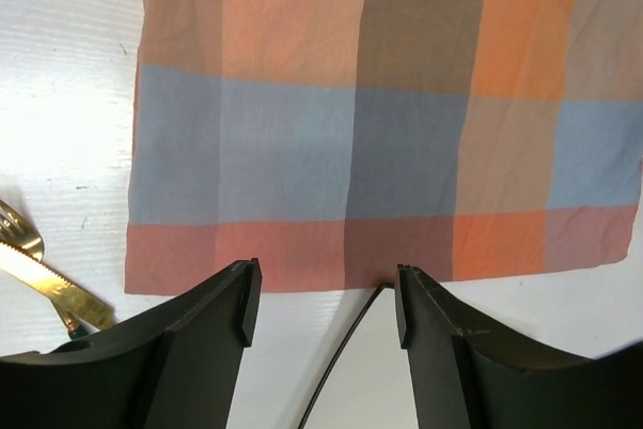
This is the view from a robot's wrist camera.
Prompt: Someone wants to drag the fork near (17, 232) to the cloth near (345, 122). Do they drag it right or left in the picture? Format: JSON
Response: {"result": "right"}

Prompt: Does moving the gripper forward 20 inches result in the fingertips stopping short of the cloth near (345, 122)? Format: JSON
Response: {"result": false}

